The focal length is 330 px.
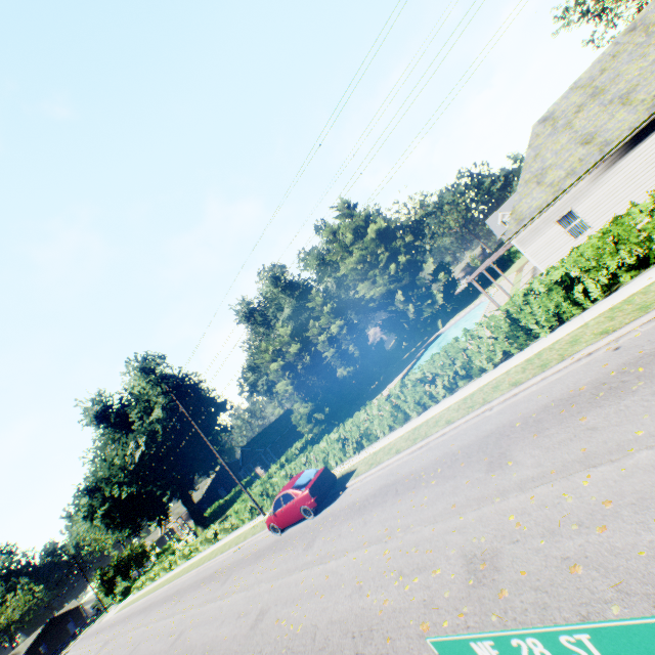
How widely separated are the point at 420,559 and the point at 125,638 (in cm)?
3023

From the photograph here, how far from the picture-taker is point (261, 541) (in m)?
17.9

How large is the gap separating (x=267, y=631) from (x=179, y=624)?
36.2 ft

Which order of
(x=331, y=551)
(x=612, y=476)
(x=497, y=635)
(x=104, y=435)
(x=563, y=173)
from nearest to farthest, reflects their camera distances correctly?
1. (x=497, y=635)
2. (x=612, y=476)
3. (x=331, y=551)
4. (x=563, y=173)
5. (x=104, y=435)

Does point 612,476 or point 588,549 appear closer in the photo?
point 588,549

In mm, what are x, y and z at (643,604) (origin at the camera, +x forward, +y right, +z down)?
(3303, 3184, 2792)

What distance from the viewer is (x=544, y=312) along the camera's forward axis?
40.8ft

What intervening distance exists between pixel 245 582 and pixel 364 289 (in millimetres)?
41403

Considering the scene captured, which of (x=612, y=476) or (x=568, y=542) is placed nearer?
(x=568, y=542)

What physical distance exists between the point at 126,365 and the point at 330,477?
3207cm

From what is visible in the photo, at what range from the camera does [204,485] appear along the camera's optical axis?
199 feet

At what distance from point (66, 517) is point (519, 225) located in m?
54.7

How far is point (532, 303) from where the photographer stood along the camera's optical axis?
11.6 m

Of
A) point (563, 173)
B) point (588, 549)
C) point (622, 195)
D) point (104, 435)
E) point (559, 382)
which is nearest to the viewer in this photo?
point (588, 549)

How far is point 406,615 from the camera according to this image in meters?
5.53

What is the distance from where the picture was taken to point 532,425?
7.60 m

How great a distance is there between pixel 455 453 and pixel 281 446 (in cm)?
4351

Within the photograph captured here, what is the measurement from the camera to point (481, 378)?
1306 centimetres

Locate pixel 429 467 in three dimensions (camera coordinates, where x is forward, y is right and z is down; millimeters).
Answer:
(9883, 3073, 4216)

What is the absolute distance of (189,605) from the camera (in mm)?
17656

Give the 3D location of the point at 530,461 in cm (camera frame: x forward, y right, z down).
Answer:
(654, 406, 267)

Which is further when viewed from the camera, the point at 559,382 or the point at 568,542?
the point at 559,382

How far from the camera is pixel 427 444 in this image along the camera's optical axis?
459 inches
